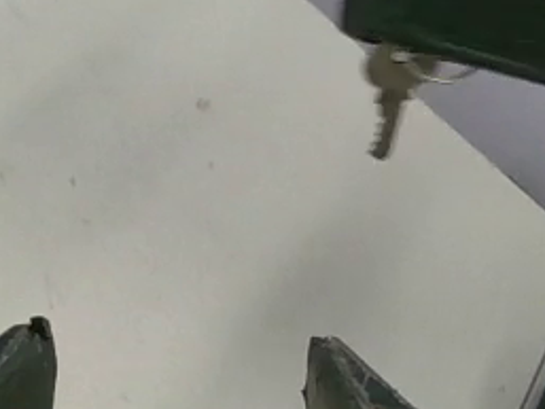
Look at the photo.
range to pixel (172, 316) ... 0.565 metres
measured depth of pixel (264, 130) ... 0.689 metres
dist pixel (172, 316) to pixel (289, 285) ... 0.095 metres
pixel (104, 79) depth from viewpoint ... 0.641 metres
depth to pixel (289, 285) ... 0.624 metres
